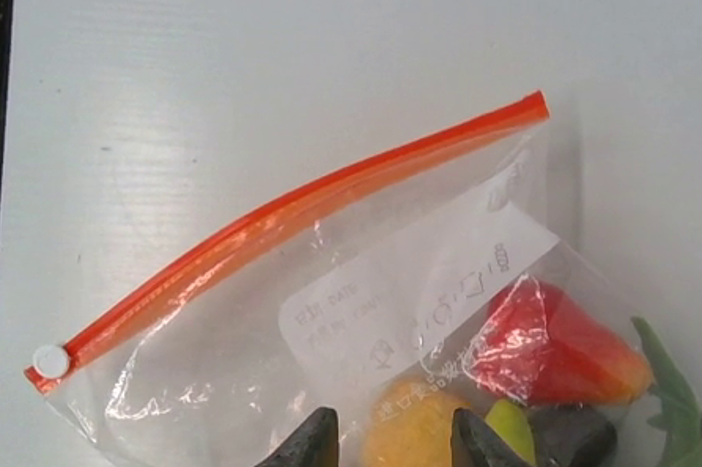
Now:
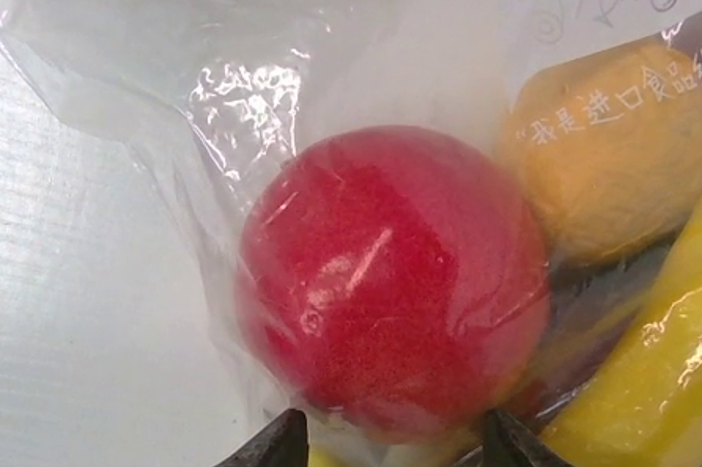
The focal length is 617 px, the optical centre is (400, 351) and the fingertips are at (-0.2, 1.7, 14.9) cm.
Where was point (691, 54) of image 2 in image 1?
[440, 367]
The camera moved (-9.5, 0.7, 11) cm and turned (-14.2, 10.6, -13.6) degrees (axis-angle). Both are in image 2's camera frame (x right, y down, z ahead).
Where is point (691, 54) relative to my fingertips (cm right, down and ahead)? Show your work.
Match in image 1: (440, 367)
Lens distortion: small
Corrected for the turn = (440, 367) rotated by (14.2, -10.6, 13.6) degrees = (339, 208)
Shift in x = 339 - 691 = -352 px
Pixels from centre = 339 - 400 = -61 px
Depth = (focal length × move right - pixels from centre × move ahead) / shift = (617 × (-9.5) - (-61) × 11) / (-352) = (-5861.5 - (-671)) / (-352) = -5190.5 / (-352) = 14.7 cm
Right of the camera = (x - centre x) × depth / focal length = (691 - 400) × 14.7 / 617 = 6.9 cm
Down from the camera = (y - centre y) × depth / focal length = (54 - 351) × 14.7 / 617 = -7.1 cm
Offset = (right, down, depth) - fingertips = (6.9, -7.1, 14.7) - (-0.2, 1.7, 14.9) = (7.1, -8.8, -0.2) cm
If I closed now, would that point be between the fingertips? no
